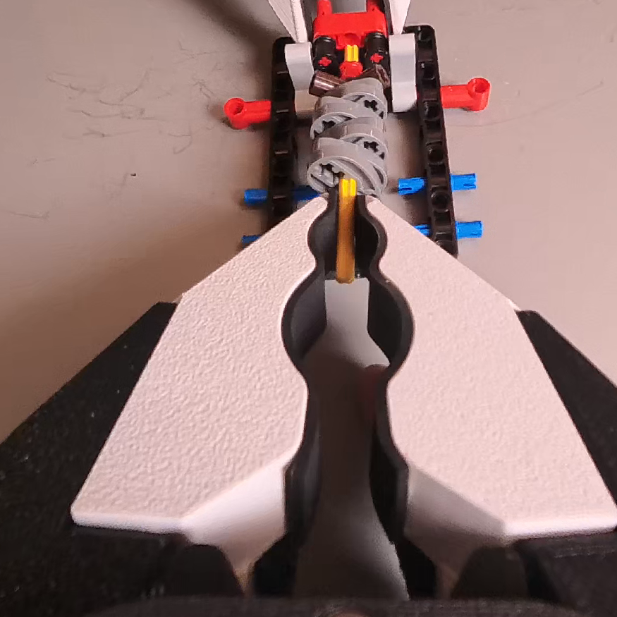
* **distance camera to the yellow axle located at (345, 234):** 133 mm
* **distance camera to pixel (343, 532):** 150 mm
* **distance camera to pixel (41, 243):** 194 mm
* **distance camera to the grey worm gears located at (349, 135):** 140 mm
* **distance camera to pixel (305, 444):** 75 mm
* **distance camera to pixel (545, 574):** 61 mm
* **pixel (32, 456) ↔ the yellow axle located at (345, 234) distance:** 80 mm
